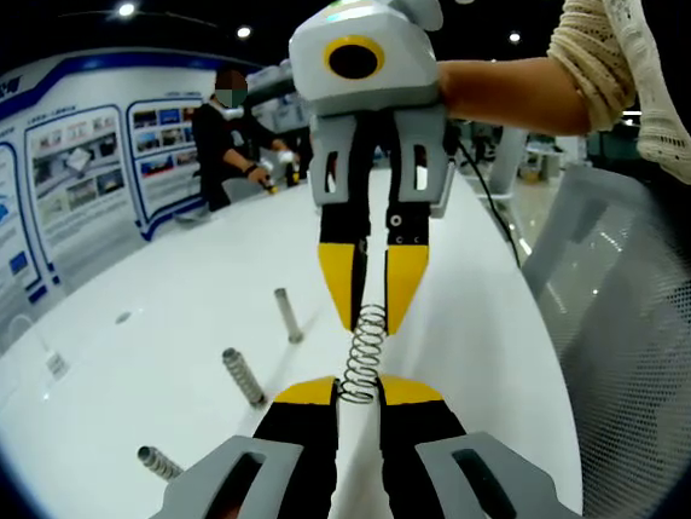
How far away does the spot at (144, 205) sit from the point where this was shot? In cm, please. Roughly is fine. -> About 161 cm.
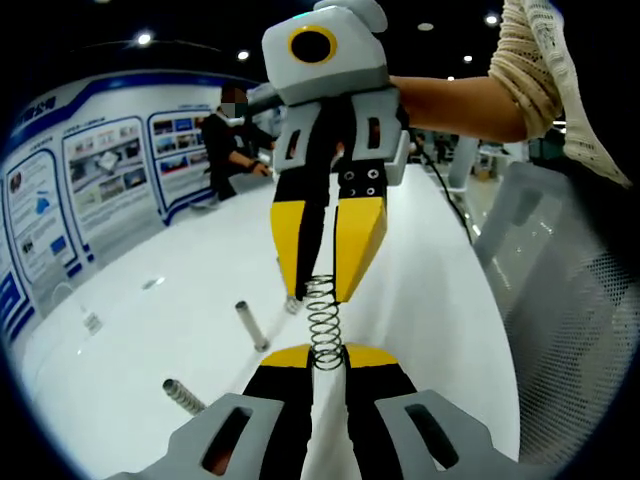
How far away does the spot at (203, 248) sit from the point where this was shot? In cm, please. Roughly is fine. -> About 48 cm.
